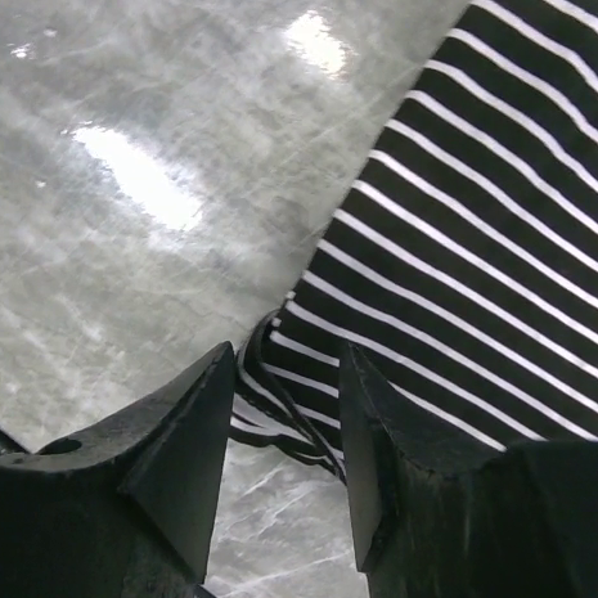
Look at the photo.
What advance is still needed to bring the fingertips level with the striped cloth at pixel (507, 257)?
31 millimetres
Does the ray from the fingers go within 40 millimetres of the striped cloth?
no
